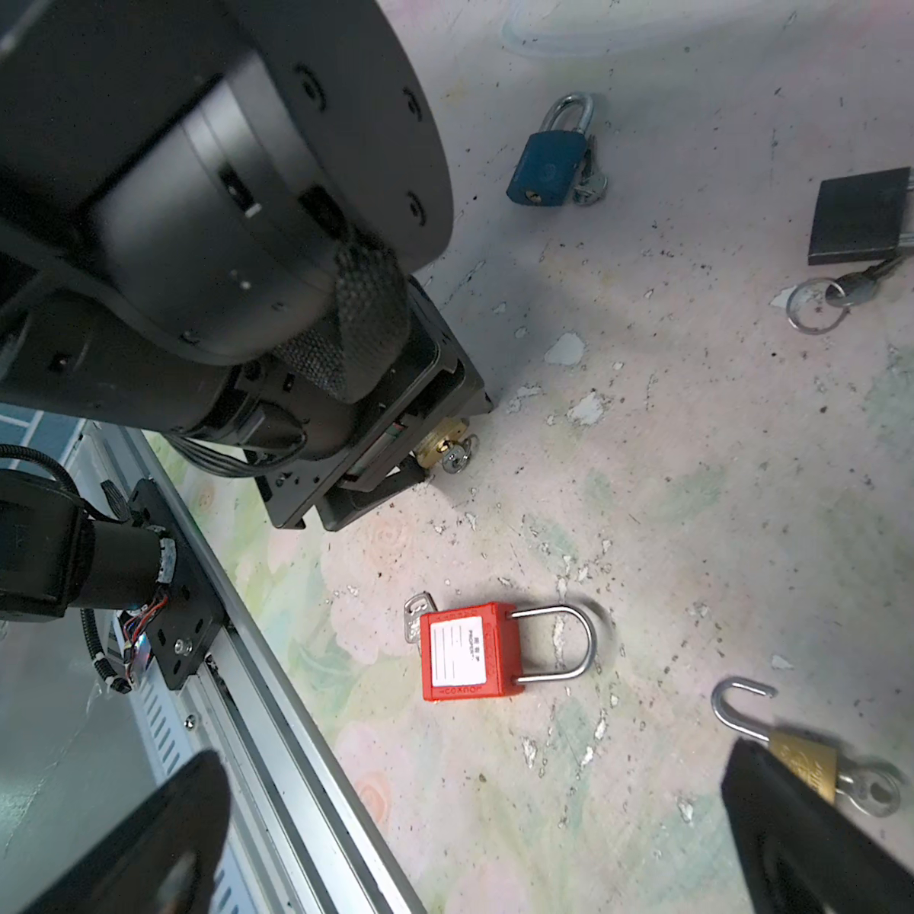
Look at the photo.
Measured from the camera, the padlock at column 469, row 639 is 23.8 cm away.
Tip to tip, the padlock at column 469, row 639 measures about 8.2 cm.
